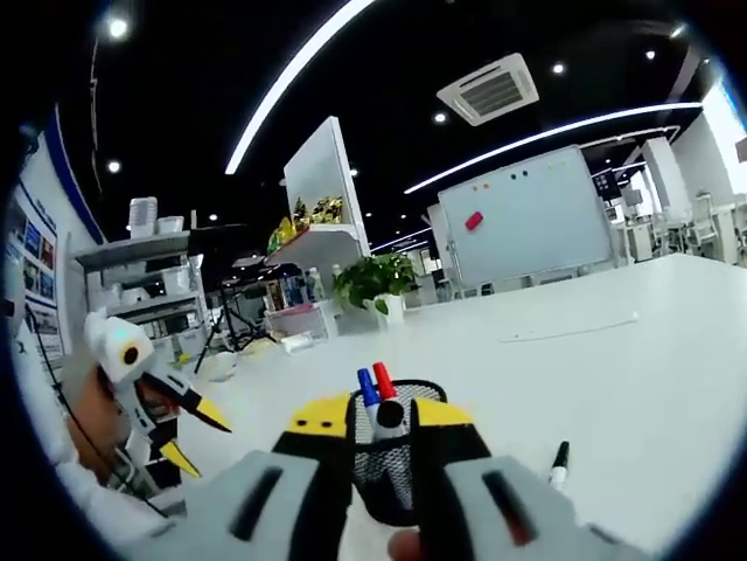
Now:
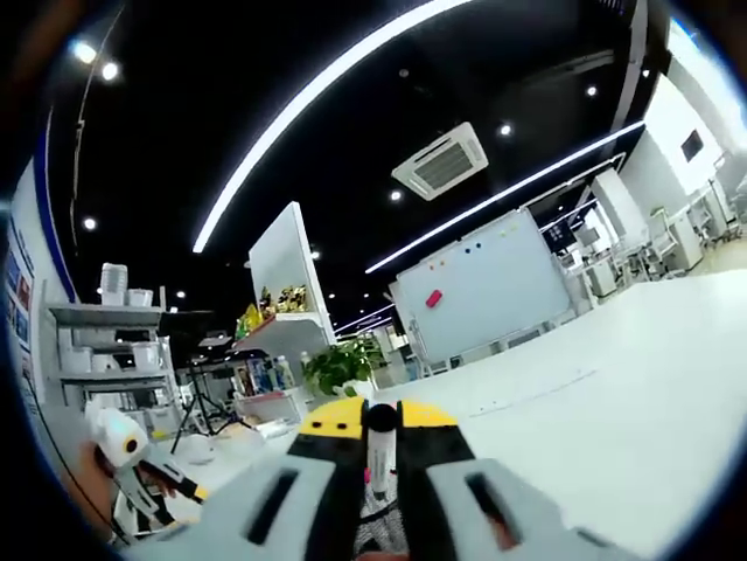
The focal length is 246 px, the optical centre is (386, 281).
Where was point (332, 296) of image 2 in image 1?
[368, 214]
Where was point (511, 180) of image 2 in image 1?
[562, 120]
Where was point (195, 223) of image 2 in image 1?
[227, 146]
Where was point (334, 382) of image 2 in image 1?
[365, 295]
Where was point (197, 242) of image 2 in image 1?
[230, 164]
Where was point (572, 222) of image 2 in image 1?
[618, 179]
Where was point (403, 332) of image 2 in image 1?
[437, 256]
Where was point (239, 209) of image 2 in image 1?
[274, 129]
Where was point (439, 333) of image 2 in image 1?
[475, 258]
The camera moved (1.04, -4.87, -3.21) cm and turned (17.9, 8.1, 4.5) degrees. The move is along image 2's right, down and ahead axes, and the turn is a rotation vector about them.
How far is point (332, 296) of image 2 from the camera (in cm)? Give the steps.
Same point in image 1: (368, 214)
Lens distortion: small
Without the rotation = (368, 214) rotated by (-17.9, -8.1, -4.5) degrees = (331, 295)
Parallax in x = 331 - 332 = -1 px, too small to triangulate
Depth by eye ≈ 519.5 cm
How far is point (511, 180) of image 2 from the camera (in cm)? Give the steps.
Same point in image 1: (562, 120)
Lens distortion: too large to triangulate
Depth by eye ≈ 340.7 cm
